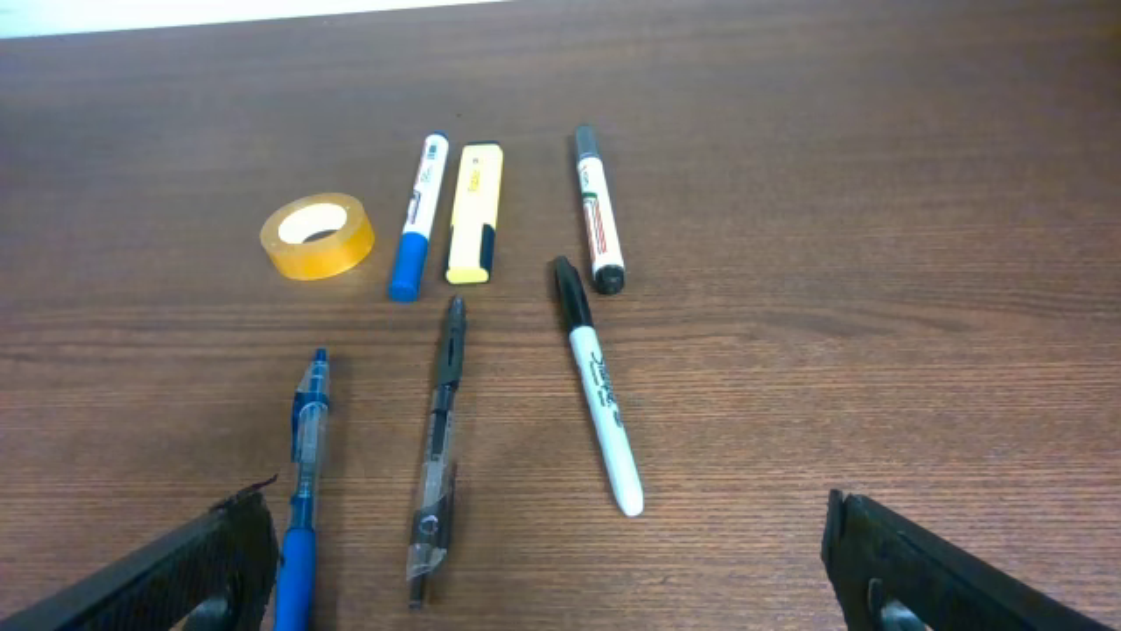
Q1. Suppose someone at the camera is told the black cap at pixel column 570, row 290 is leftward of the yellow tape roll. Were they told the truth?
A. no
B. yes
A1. A

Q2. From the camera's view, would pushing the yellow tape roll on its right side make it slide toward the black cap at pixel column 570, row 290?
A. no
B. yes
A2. A

